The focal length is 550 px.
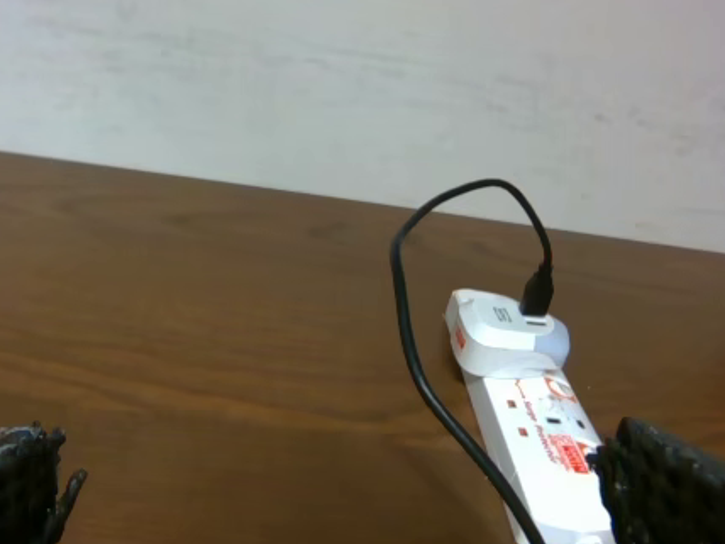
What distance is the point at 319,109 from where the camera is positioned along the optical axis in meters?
0.567

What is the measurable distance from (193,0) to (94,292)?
0.299 meters

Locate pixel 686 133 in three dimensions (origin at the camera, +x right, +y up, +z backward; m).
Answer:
(0.338, 0.146, -0.602)

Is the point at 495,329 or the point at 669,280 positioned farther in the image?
the point at 669,280

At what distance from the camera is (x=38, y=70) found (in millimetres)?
524

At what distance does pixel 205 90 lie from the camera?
21.62 inches

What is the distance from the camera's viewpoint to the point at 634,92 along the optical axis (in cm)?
57.8

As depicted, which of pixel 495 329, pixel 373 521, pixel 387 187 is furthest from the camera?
pixel 387 187

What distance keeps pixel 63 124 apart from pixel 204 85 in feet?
0.515

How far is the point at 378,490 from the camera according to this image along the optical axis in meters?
0.291

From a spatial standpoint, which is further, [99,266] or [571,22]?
[571,22]

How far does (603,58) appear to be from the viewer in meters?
0.559

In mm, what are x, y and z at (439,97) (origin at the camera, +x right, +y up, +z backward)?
(77, 178, -569)

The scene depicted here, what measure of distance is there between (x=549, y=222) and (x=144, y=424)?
0.506 meters

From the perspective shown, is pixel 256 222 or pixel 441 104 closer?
pixel 256 222

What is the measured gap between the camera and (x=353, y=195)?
61.8 centimetres

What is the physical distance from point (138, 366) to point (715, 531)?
325mm

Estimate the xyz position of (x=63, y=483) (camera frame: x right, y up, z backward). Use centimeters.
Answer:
(-14.7, -10.4, -25.6)

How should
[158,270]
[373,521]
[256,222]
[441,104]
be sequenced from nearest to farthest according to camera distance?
[373,521], [158,270], [256,222], [441,104]

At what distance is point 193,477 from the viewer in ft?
0.901

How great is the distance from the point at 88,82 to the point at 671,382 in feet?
1.939

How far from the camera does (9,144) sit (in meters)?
0.559
